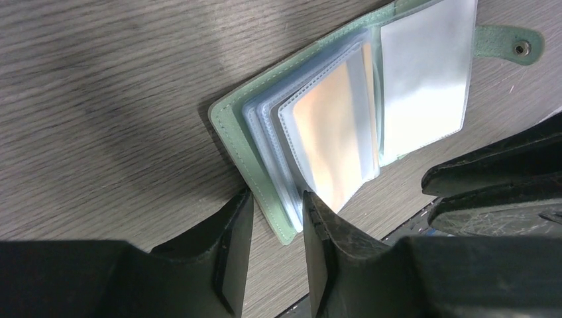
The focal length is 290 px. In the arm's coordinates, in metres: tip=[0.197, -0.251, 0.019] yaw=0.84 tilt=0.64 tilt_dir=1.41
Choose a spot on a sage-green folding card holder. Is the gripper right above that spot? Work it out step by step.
Sage-green folding card holder: at (511, 43)
Where the gripper would land: (274, 194)
Gap right in the picture ≈ 0.153 m
Gap up in the picture ≈ 0.066 m
Picture right, in the arm's axes = (cos(yaw), sin(yaw)) = (cos(0.84), sin(0.84)) = (0.667, 0.745)
Picture up, in the arm's axes = (-sin(yaw), cos(yaw)) = (-0.745, 0.667)
Move = gap right * picture right + gap up * picture up = 0.153 * (0.667, 0.745) + 0.066 * (-0.745, 0.667) = (0.053, 0.158) m
Goal = tip + move = (0.197, -0.251) + (0.053, 0.158) = (0.250, -0.093) m
Length of the move = sqrt(0.053^2 + 0.158^2) = 0.167 m
Lined up (within 0.02 m)? 0.167 >= 0.02, so no
